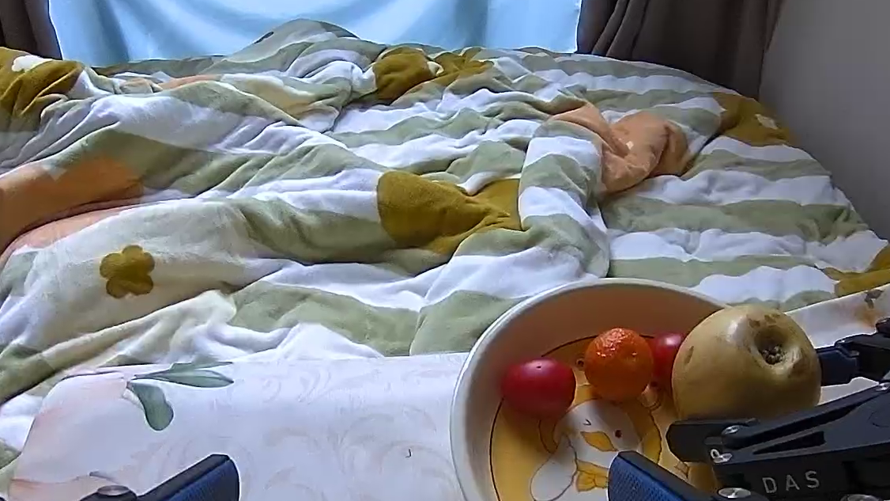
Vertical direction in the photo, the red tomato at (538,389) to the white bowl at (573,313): up.
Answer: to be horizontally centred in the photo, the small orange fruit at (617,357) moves left.
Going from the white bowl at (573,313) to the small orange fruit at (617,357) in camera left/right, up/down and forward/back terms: 1.3 centimetres right, 2.1 centimetres down and 3.6 centimetres back.
